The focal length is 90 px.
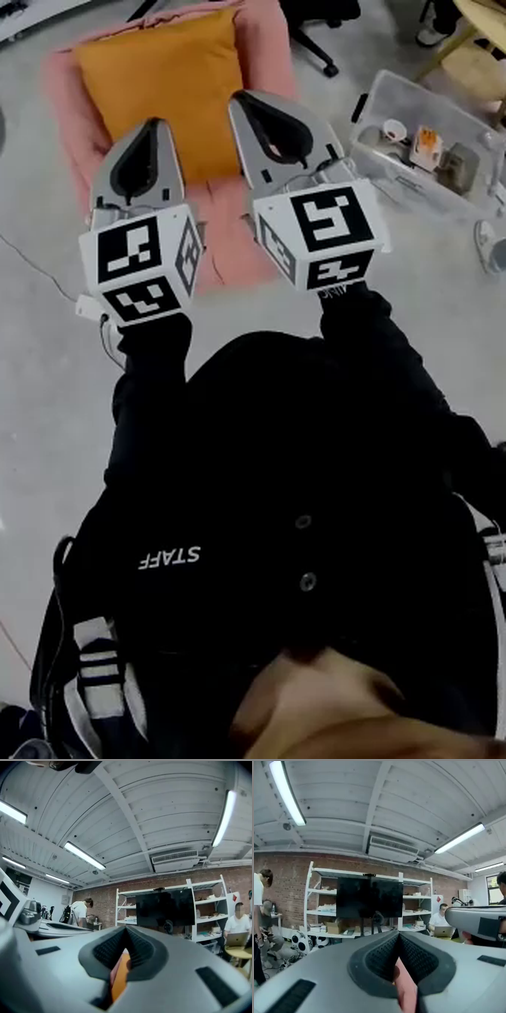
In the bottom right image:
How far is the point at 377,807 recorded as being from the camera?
4.162ft

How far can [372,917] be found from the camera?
5.162 ft

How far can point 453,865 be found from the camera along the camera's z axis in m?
2.944

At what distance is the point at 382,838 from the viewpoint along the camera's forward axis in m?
1.828

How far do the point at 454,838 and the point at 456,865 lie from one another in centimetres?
255.0

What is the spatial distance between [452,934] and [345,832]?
117.44 inches

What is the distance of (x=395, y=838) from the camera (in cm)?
205.5

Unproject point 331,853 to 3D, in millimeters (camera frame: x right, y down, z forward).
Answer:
(-1353, -906, 2341)

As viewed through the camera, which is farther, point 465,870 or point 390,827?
point 465,870

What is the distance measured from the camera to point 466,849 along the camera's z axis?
1.772m

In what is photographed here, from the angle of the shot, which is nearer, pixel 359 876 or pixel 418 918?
pixel 359 876

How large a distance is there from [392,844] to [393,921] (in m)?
2.040

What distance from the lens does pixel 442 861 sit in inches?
110.38

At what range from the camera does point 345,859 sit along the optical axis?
7.933ft

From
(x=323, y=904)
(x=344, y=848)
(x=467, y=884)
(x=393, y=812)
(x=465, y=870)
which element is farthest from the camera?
(x=467, y=884)

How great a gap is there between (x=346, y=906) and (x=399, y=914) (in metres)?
0.968

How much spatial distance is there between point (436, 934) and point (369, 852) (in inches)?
91.87

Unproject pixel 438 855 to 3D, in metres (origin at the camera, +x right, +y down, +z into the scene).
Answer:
(1.962, -1.090, 2.504)

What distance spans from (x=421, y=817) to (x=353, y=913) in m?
2.156

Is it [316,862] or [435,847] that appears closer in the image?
[435,847]

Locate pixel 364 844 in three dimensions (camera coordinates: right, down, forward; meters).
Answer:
(-0.428, -1.071, 2.164)

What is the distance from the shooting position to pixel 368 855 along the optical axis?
96.20 inches

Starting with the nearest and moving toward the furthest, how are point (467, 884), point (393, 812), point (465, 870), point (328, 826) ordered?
point (393, 812) → point (328, 826) → point (465, 870) → point (467, 884)
